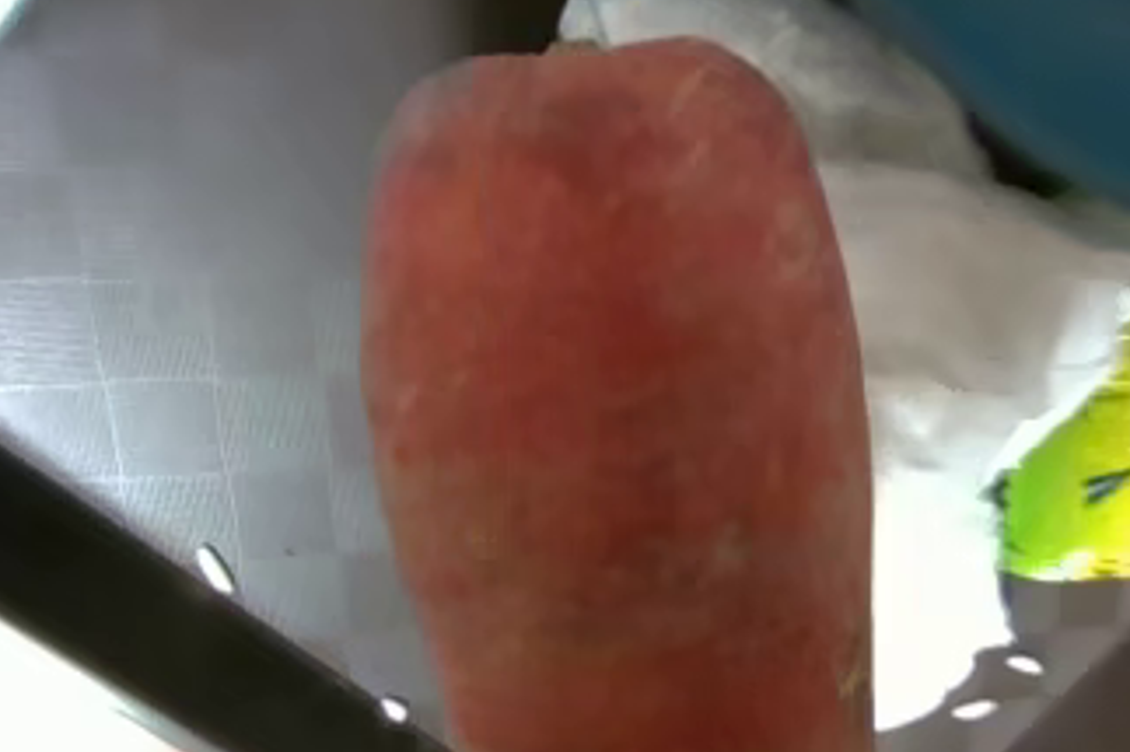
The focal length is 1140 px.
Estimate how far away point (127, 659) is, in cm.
15.1
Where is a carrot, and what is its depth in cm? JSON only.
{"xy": [606, 313], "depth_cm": 6.0}
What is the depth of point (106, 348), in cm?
13.6
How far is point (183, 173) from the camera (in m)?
0.131
